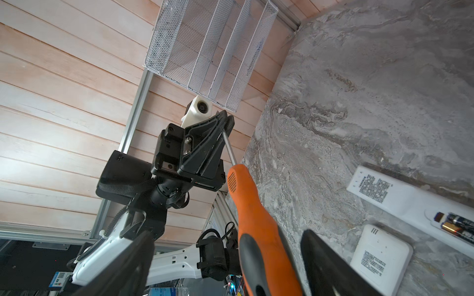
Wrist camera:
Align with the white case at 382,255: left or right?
To bring the tool in line with the white case at 382,255, nudge it right.
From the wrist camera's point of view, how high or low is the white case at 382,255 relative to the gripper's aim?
The vertical component of the white case at 382,255's offset from the gripper axis, in the wrist image, is 15.4 centimetres down.
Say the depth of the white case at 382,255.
Measured from the camera, the white case at 382,255 is 23.9 centimetres away.
